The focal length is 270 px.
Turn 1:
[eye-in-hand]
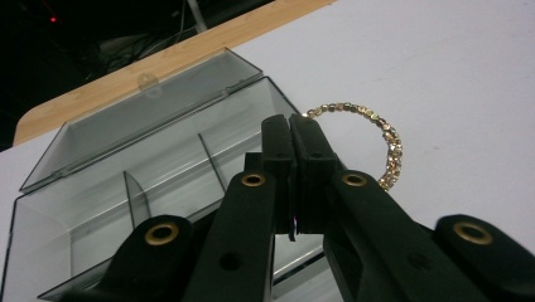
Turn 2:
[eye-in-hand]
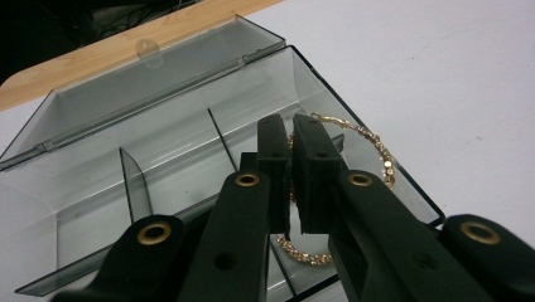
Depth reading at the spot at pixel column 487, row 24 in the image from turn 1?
Roughly 25.1 cm.
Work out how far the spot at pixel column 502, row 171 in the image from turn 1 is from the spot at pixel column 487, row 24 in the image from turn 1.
Roughly 16.5 cm.
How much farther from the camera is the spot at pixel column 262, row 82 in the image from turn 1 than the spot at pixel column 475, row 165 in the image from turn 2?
3.9 cm.
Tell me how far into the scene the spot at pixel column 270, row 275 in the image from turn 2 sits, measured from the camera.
Roughly 13.9 cm.
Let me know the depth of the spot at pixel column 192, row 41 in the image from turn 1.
Roughly 37.4 cm.
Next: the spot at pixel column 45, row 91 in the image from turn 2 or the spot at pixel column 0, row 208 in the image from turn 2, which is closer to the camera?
The spot at pixel column 0, row 208 in the image from turn 2.
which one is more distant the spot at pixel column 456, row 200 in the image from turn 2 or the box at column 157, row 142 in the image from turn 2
The box at column 157, row 142 in the image from turn 2.
